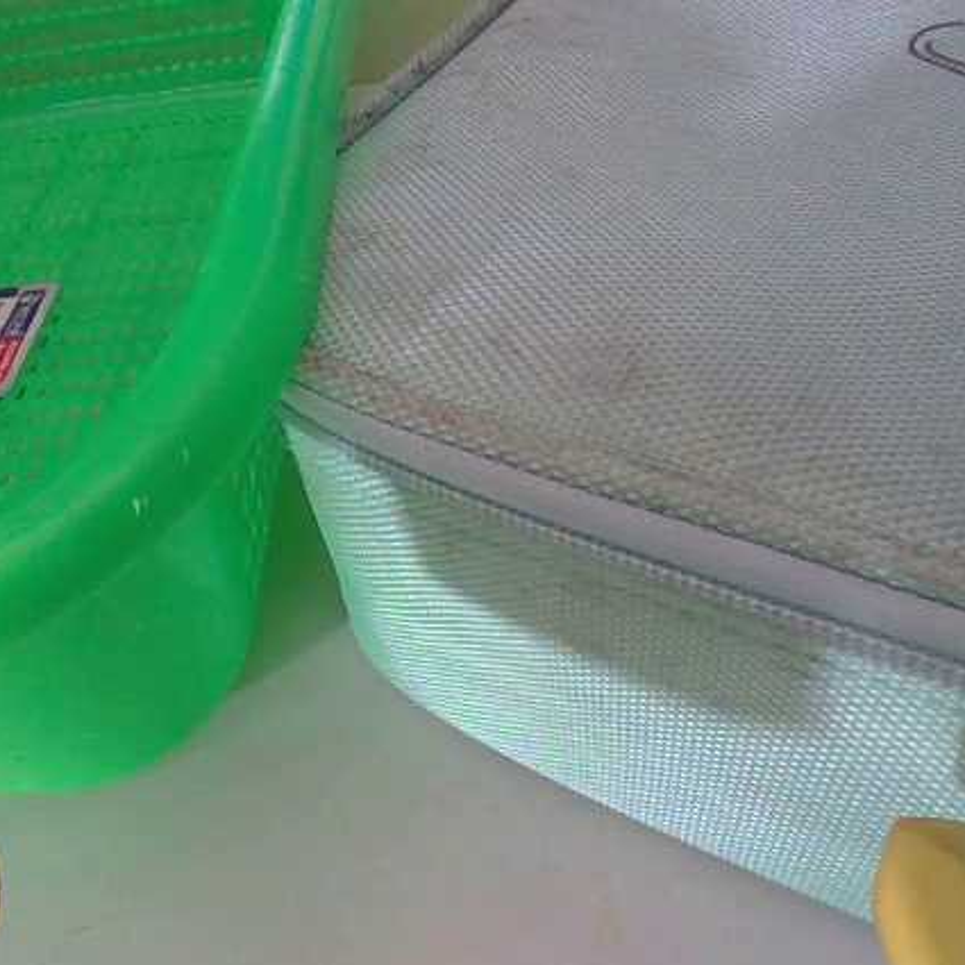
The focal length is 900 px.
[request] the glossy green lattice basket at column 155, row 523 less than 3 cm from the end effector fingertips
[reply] no
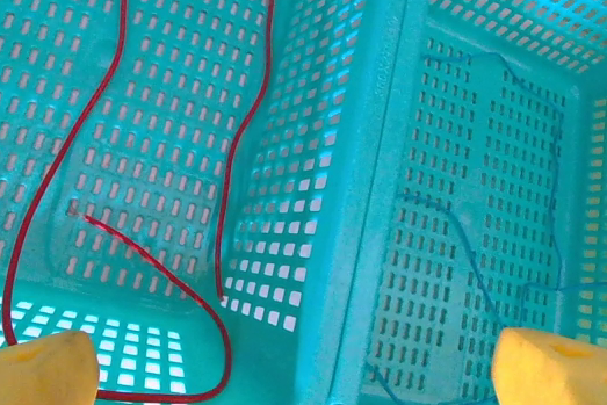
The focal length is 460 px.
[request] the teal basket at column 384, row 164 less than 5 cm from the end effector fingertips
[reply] no
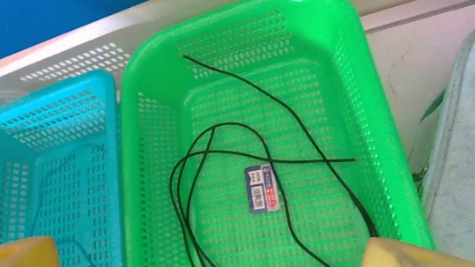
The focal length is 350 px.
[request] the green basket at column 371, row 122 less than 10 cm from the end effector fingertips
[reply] no
